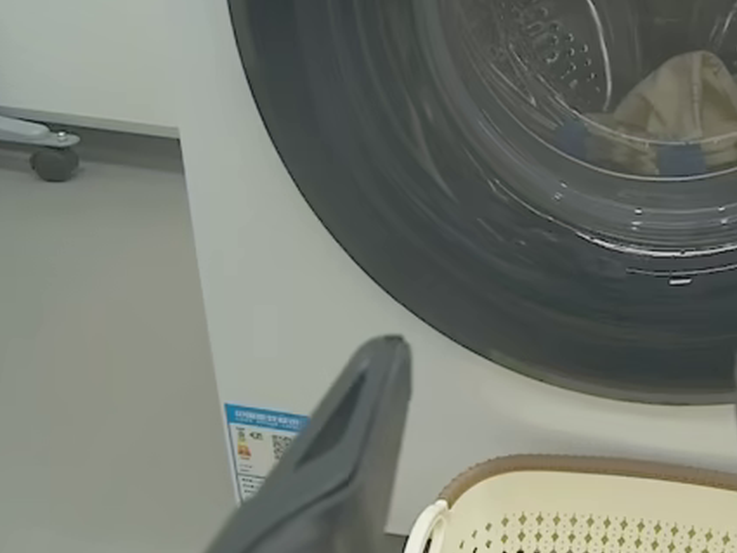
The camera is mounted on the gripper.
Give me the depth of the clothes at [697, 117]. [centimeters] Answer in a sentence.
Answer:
The estimated depth of the clothes at [697, 117] from the camera is 49.2 cm.
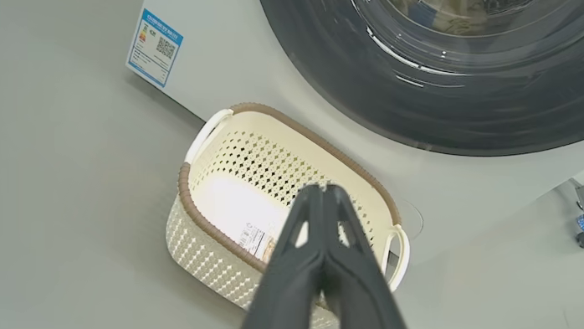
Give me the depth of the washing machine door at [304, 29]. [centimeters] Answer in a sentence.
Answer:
The estimated depth of the washing machine door at [304, 29] from the camera is 45.7 cm.
